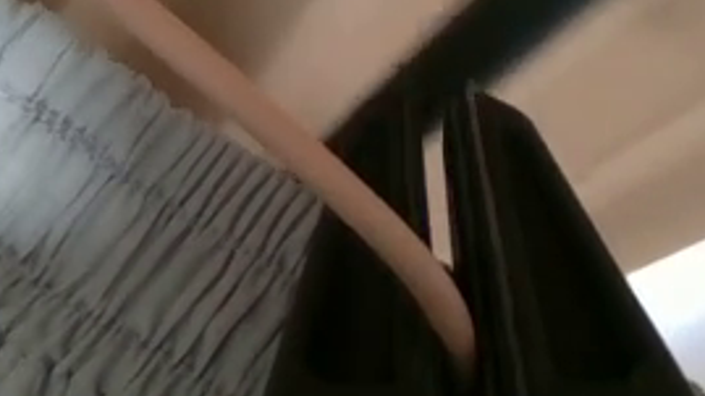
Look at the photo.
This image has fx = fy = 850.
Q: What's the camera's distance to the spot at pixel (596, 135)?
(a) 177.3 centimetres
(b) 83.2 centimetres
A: b
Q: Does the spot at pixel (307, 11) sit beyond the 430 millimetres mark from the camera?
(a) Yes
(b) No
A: a
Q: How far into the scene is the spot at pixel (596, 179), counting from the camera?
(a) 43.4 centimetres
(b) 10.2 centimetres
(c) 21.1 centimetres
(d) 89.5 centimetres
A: d
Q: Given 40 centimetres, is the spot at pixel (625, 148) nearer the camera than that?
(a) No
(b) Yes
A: a
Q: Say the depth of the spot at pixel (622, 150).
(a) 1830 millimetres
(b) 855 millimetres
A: b
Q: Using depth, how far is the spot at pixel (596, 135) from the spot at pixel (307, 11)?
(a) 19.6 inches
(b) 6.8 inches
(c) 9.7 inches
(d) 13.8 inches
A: d
